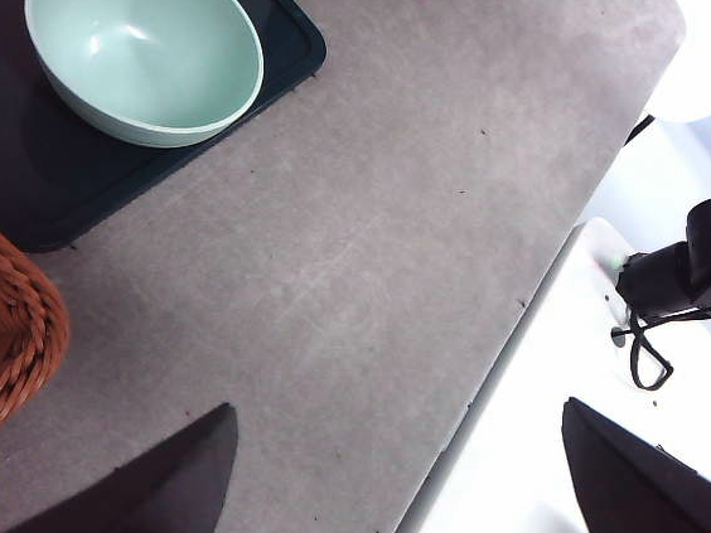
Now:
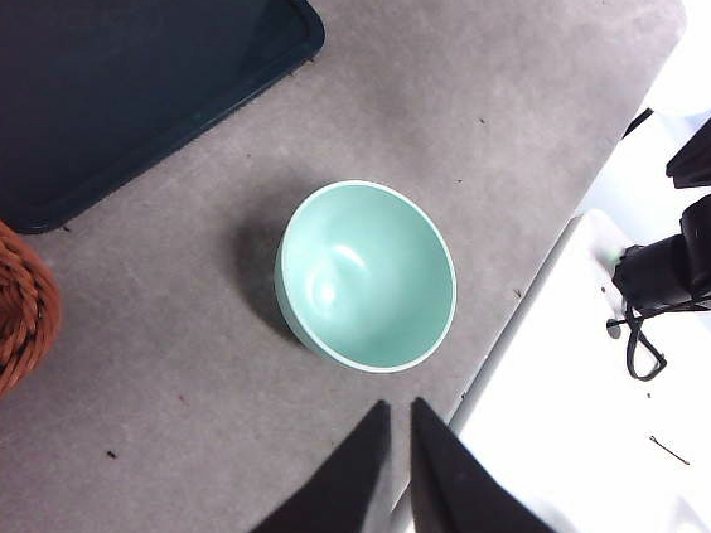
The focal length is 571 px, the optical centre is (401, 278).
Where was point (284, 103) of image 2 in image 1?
[286, 119]
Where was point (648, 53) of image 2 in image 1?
[648, 61]
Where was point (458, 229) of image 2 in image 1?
[460, 240]
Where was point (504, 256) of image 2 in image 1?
[507, 266]
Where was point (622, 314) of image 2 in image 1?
[626, 323]
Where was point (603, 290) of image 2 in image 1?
[606, 298]
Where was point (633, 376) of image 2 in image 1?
[638, 385]
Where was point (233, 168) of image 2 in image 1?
[237, 184]
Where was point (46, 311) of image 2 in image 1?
[53, 330]
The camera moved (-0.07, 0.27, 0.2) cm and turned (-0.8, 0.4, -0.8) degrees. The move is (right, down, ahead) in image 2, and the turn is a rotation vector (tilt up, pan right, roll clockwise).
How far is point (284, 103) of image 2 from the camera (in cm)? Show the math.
In image 1: (286, 119)
Lens distortion: small
Without the rotation = (286, 119) rotated by (0.8, -0.4, 0.8) degrees = (284, 109)
Parallax in y = 109 - 103 = 6 px, too small to triangulate
Estimated depth ≈ 40.7 cm
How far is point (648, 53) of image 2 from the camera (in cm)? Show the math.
In image 1: (648, 61)
Lens distortion: small
Without the rotation = (648, 61) rotated by (0.8, -0.4, 0.8) degrees = (648, 56)
Parallax in y = 56 - 53 = 3 px, too small to triangulate
Estimated depth ≈ 71.5 cm
